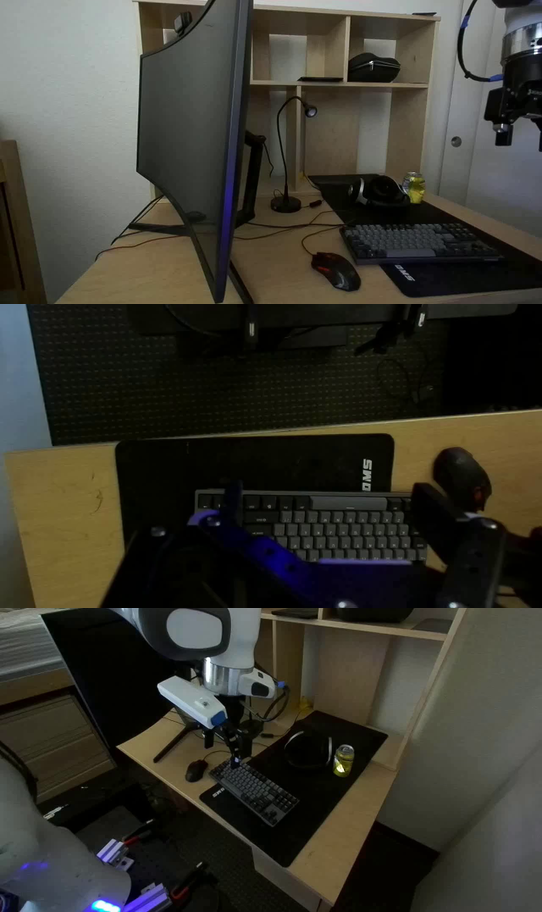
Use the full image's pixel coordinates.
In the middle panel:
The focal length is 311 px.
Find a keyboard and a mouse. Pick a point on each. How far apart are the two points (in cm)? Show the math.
Keyboard: at (347, 527), depth: about 46.9 cm
Mouse: at (461, 478), depth: about 46.3 cm
Offset across the image: about 18.5 cm
Depth offset = 46.9 - 46.3 = 0.6 cm
Distance = sqrt(offset across the image^2 + depth offset^2) = sqrt(18.5^2 + 0.6^2) = 18.5 cm
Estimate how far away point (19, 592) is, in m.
0.91
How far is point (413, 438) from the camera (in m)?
0.48
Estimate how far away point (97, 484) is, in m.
0.42
